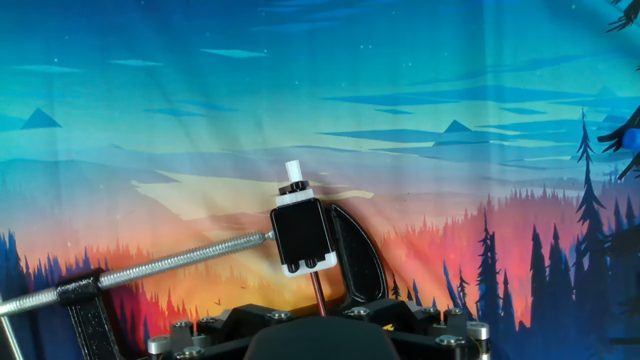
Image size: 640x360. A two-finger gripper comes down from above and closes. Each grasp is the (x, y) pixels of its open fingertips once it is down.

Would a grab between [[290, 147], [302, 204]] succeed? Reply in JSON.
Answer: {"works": true}

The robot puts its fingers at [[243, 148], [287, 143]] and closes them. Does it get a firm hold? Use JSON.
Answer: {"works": false, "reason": "misses"}

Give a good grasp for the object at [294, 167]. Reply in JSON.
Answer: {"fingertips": [[277, 180], [318, 171]]}

